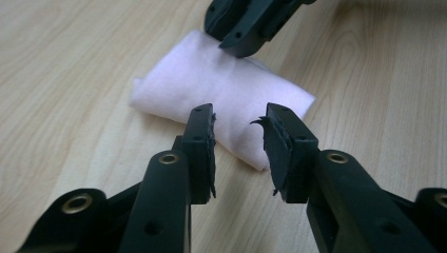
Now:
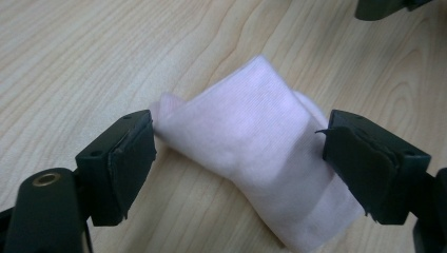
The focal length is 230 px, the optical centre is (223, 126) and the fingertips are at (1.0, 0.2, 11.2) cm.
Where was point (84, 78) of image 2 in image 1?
[89, 81]
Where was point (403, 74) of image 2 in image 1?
[346, 25]
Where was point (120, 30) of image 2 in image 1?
[110, 45]
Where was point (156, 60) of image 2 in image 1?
[138, 59]
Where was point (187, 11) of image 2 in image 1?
[157, 21]
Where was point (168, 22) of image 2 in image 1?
[144, 32]
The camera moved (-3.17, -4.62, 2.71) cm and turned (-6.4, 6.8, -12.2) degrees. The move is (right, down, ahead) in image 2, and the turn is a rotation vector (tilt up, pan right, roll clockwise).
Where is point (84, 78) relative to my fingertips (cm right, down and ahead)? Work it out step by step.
Same point in image 1: (89, 81)
Lens distortion: small
Without the rotation = (89, 81) rotated by (6.4, -6.8, 12.2) degrees = (61, 15)
Disparity in y = 15 - 78 = -63 px
Pixels from centre = 15 - 126 = -111 px
Depth = (focal length · move down - pixels from centre · move ahead) / disparity = (230 · (-4.62) - (-111) · 2.71) / (-63) = (-1062.6 - (-300.81)) / (-63) = -761.79 / (-63) = 12.1 cm
Right of the camera = (x - centre x) · depth / focal length = (84 - 223) · 12.1 / 230 = -7.3 cm
Down from the camera = (y - centre y) · depth / focal length = (78 - 126) · 12.1 / 230 = -2.5 cm
From the fingertips = (right, down, depth) - fingertips = (-7.3, -2.5, 12.1) - (1.0, 0.2, 11.2) = (-8.3, -2.7, 0.9) cm
Between the fingers? no
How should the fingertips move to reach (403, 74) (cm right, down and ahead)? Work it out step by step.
Same point in image 1: (346, 25)
Lens distortion: small
Without the rotation = (346, 25) rotated by (6.4, -6.8, 12.2) degrees = (339, 26)
Disparity in x = 339 - 403 = -64 px
Pixels from centre = 339 - 223 = 116 px
Depth = (focal length · move right - pixels from centre · move ahead) / disparity = (230 · (-3.17) - 116 · 2.71) / (-64) = (-729.1 - 314.36) / (-64) = -1043.46 / (-64) = 16.3 cm
Right of the camera = (x - centre x) · depth / focal length = (403 - 223) · 16.3 / 230 = 12.8 cm
Down from the camera = (y - centre y) · depth / focal length = (74 - 126) · 16.3 / 230 = -3.7 cm
From the fingertips = (right, down, depth) - fingertips = (12.8, -3.7, 16.3) - (1.0, 0.2, 11.2) = (11.8, -3.9, 5.1) cm
Between the fingers? no
